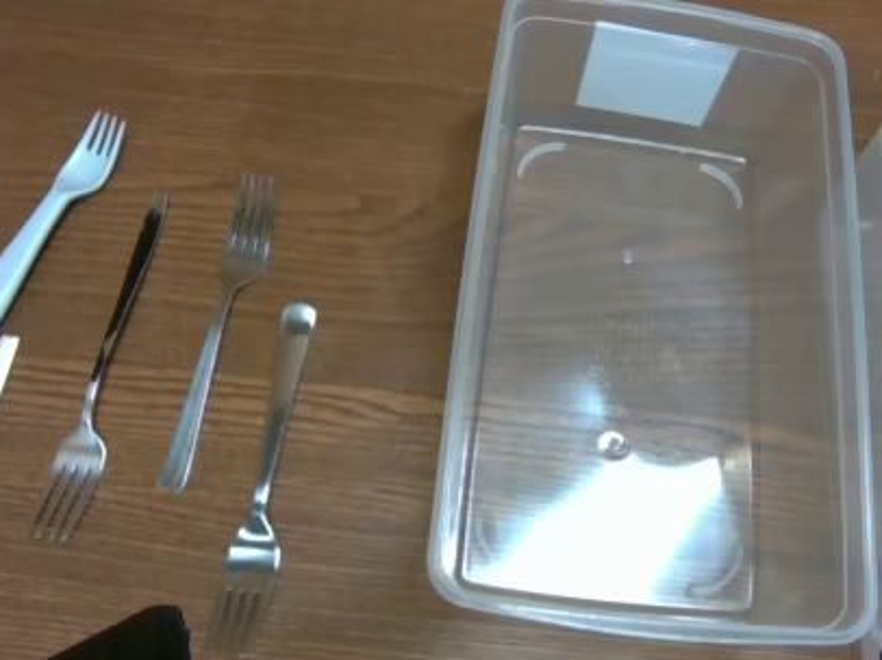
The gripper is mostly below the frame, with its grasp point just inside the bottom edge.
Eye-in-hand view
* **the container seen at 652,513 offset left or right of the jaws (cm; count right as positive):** +6.3
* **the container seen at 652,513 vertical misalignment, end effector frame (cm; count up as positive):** -15.8
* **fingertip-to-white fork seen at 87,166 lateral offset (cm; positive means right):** -26.4
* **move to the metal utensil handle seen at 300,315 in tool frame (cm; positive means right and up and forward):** -13.4, -6.4, +30.7
